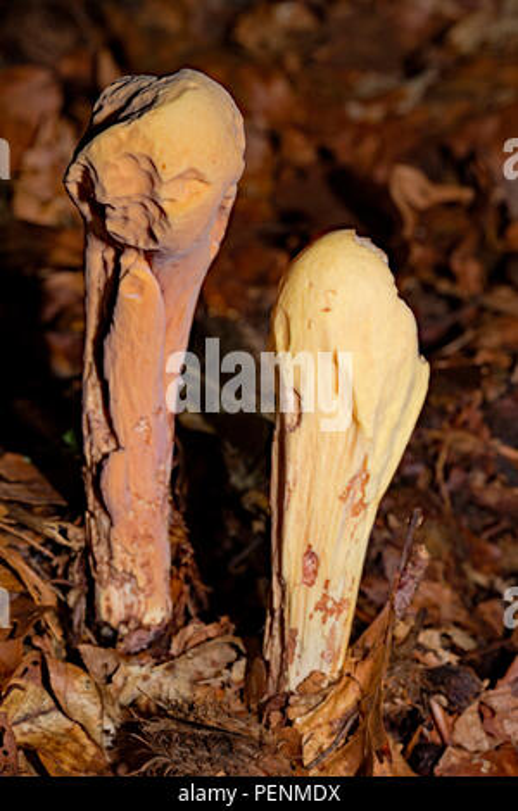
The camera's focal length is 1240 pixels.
what is distance of the mushroom with wrinkled cap @ (144, 313) to the camera
Measure in centimetres. No need to be exact. Leave out the unit.
Answer:
30
Which one is farther, camera-wise: the point at (309, 275) or the curled dry leaf @ (159, 677)?
Answer:
curled dry leaf @ (159, 677)
Is it more than 73 cm from the camera to the point at (109, 534)? True or false?
Answer:
false
How do the point at (489, 473) and the point at (90, 615) compare, which is closer to the camera?
Answer:
point at (90, 615)
